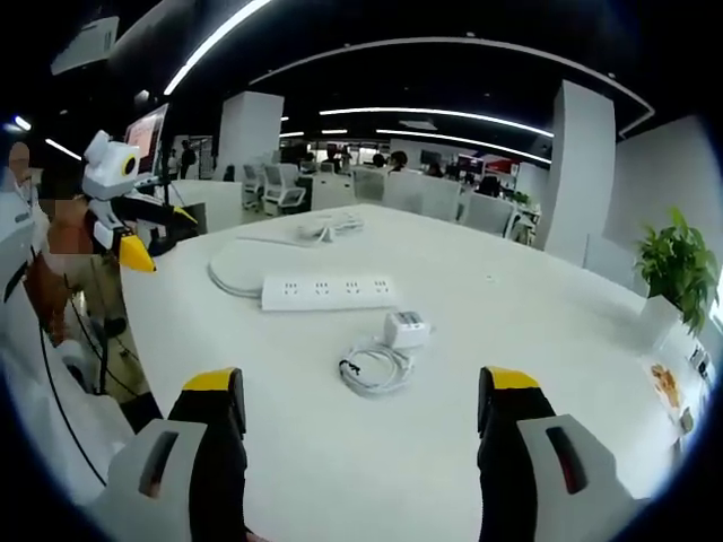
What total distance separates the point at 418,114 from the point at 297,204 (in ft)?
11.036

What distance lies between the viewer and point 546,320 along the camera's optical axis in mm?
351

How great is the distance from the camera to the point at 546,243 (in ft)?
6.661

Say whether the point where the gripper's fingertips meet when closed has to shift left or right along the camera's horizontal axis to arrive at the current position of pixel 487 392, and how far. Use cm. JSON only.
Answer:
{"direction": "right", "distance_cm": 4.2}

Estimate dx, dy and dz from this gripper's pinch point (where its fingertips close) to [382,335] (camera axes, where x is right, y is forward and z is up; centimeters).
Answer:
(1.5, 16.9, -2.9)

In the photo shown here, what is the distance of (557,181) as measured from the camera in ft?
6.017

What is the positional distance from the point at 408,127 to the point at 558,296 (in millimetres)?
5247

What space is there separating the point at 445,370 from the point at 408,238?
52.6cm

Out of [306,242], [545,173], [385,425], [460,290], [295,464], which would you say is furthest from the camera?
[545,173]

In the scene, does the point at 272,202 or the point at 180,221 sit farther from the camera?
the point at 272,202

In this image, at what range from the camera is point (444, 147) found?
4.528 meters

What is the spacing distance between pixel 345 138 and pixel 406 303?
5377mm

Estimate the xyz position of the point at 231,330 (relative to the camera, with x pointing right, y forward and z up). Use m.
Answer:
(-0.169, 0.270, -0.078)

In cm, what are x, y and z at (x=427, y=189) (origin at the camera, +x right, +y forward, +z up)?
(37.5, 126.8, 46.1)

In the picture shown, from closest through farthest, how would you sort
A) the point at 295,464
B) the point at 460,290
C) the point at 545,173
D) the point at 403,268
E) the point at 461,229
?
the point at 295,464
the point at 460,290
the point at 403,268
the point at 461,229
the point at 545,173

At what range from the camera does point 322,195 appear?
3166mm

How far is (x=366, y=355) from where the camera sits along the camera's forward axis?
0.858 ft

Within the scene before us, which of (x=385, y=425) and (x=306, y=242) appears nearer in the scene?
(x=385, y=425)

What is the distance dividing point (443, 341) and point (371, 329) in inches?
3.91

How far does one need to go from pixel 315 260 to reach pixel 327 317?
20.3 centimetres

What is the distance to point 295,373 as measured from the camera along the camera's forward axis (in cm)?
22.7

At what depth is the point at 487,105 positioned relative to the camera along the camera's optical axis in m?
3.168

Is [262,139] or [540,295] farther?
[262,139]

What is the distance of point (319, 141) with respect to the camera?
15.712 feet

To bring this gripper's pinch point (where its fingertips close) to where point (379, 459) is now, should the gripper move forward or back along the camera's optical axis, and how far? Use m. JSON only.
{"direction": "forward", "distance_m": 0.020}

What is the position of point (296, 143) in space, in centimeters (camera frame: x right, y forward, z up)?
(-148.9, 478.9, 289.6)

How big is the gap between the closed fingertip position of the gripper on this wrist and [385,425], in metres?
0.099
